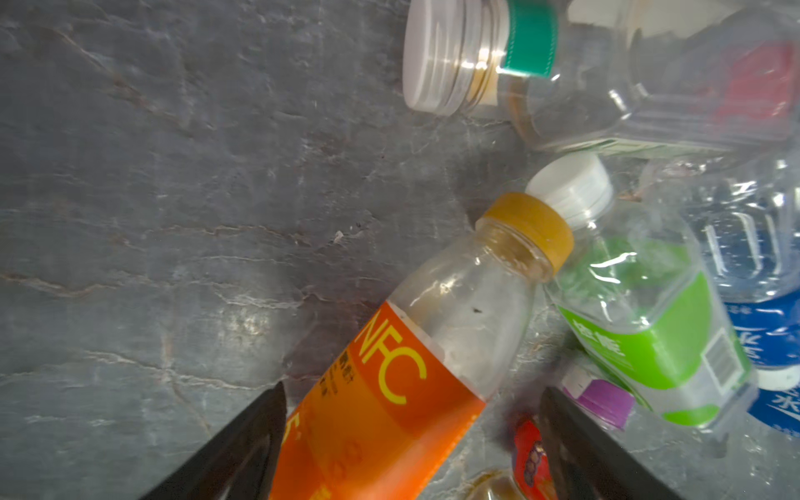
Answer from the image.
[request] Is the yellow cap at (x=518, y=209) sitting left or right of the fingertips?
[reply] Looks like right.
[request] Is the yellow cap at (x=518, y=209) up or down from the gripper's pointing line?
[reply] It's up.
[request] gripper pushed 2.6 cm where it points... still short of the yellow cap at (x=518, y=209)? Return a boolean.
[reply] True
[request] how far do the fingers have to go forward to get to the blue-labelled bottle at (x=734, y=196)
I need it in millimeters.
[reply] Roughly 70 mm.
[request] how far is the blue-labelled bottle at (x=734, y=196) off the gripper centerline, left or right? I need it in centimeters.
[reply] Close to 16.4 cm to the right.
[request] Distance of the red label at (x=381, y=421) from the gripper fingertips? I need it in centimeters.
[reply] Roughly 1.0 cm.
